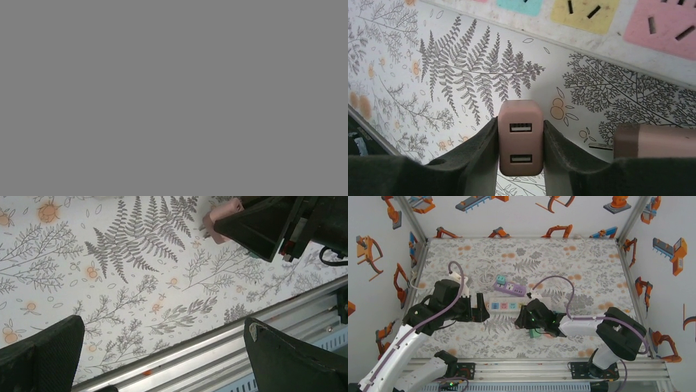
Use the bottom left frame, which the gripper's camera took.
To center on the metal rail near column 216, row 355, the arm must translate right.
